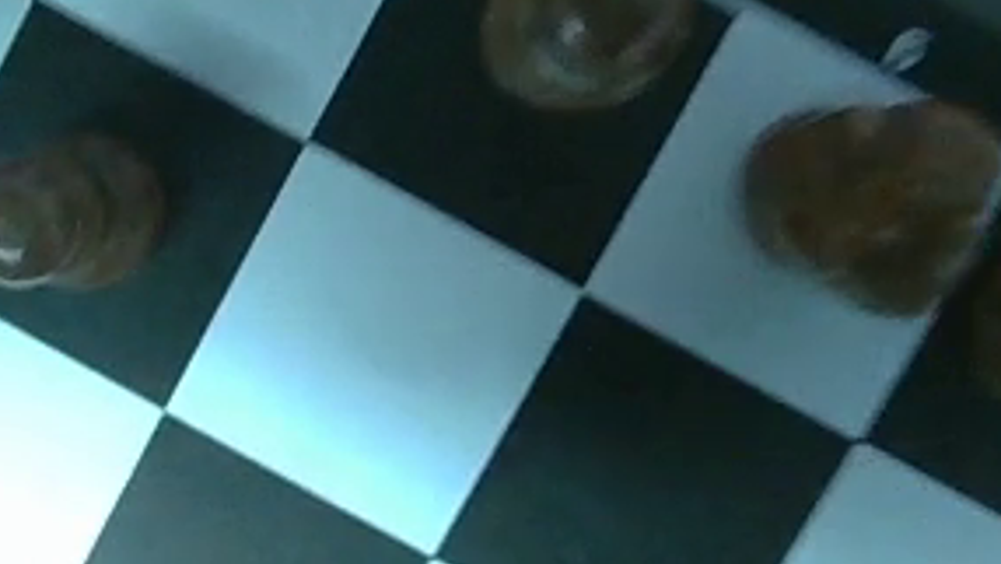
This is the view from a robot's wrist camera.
**Question:** What depth does the camera see the squares near 337,341 at? Give it in cm. Number only.
**Answer:** 14.0

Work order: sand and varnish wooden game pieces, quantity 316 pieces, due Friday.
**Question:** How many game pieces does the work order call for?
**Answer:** The work order calls for 316 pieces.

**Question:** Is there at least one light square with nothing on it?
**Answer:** Yes, there is

**Question:** Is the squares near 337,341's width bigger than 1.6 cm? Write 1 for yes and 0 for no.
**Answer:** 1

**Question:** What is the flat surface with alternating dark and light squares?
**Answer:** A chessboard

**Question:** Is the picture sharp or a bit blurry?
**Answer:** A bit blurry

